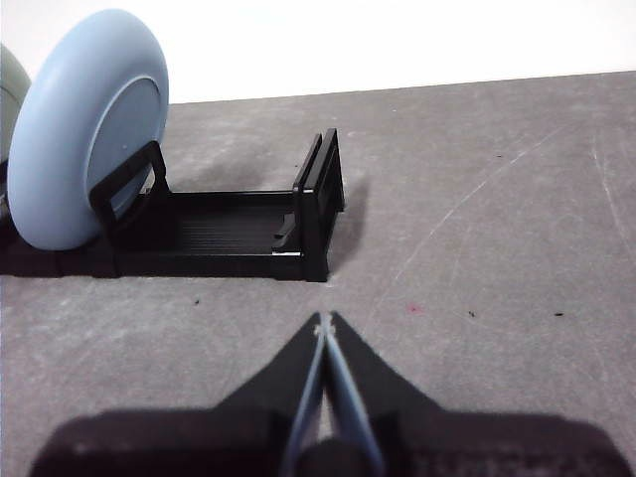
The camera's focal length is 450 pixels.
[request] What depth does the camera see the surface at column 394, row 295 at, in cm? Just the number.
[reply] 31.8
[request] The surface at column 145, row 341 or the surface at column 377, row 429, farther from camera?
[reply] surface at column 145, row 341
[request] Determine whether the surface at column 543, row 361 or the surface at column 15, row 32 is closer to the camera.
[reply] surface at column 543, row 361
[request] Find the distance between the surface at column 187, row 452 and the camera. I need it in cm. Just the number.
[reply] 5.2
